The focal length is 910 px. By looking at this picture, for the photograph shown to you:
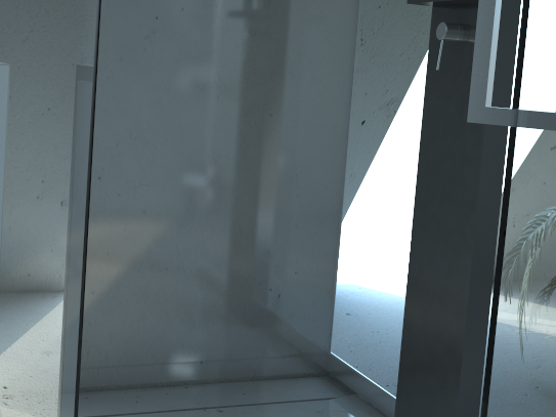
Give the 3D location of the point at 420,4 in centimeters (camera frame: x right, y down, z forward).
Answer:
(33, -47, 209)

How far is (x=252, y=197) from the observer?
255 centimetres

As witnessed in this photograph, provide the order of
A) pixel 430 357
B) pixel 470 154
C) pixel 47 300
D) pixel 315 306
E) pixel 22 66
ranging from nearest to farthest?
pixel 47 300, pixel 22 66, pixel 470 154, pixel 430 357, pixel 315 306

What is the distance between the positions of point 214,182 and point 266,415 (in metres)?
0.63

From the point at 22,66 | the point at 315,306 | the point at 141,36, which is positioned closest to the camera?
the point at 22,66

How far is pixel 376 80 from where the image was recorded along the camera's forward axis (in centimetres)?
248

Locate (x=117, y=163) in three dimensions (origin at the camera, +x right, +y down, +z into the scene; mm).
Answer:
(-423, -119, 2380)

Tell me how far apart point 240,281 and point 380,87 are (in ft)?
2.19

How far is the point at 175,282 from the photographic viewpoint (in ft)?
8.21

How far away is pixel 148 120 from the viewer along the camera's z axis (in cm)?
239

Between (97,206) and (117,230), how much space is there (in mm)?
84

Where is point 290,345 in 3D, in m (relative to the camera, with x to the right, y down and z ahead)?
(0.04, 0.40, 2.68)

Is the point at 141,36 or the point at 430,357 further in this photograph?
the point at 141,36

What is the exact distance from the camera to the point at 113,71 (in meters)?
2.33

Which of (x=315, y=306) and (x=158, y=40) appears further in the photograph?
(x=315, y=306)

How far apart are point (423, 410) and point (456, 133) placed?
2.13 feet

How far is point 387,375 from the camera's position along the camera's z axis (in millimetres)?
2421

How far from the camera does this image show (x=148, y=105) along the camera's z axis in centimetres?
239

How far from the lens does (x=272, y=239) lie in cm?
260

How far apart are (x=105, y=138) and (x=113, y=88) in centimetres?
13

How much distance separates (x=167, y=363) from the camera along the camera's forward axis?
99.7 inches

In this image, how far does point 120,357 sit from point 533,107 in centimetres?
196

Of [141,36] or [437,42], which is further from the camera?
[141,36]
